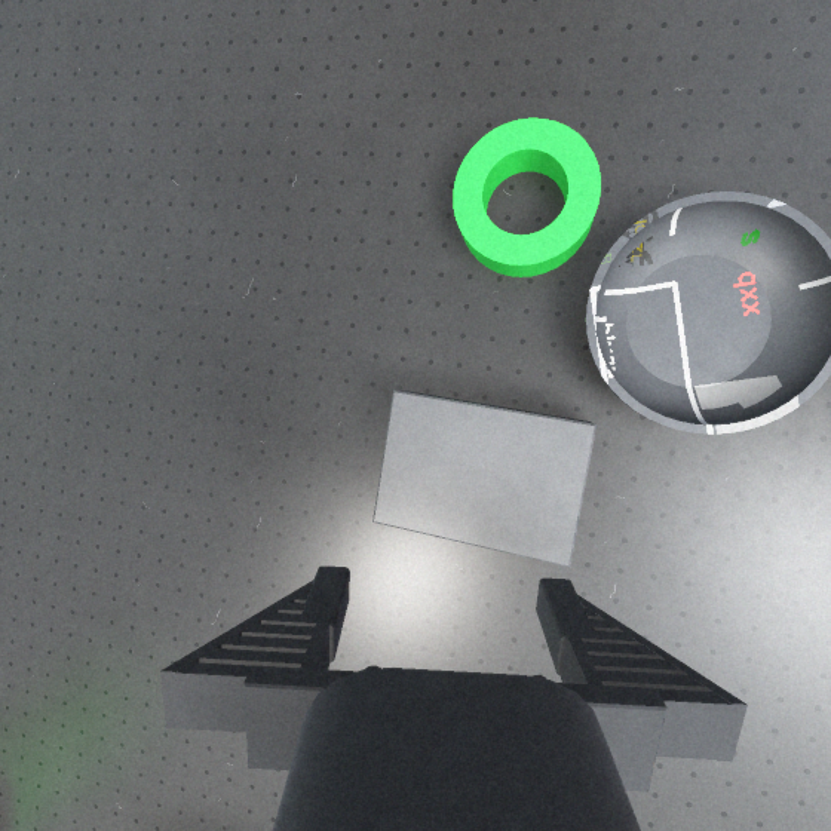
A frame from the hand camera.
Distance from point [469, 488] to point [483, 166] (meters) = 0.124 metres
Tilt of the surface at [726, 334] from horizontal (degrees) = 0°
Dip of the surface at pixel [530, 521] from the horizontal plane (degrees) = 0°
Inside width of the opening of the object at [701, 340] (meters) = 0.077 metres
